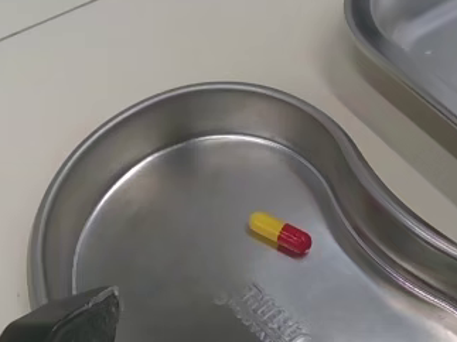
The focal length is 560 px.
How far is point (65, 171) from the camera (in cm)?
19.3
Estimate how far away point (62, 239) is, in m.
0.188
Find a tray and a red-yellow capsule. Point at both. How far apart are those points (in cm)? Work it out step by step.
Tray: at (394, 311), depth ≈ 17.3 cm
Red-yellow capsule: at (268, 226), depth ≈ 19.0 cm
Offset across the image ≈ 4.8 cm
Depth offset = 19.0 - 17.3 = 1.7 cm
Straight-line distance = sqrt(offset across the image^2 + depth offset^2) = sqrt(4.8^2 + 1.7^2) = 5.1 cm
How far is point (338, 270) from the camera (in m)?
0.181
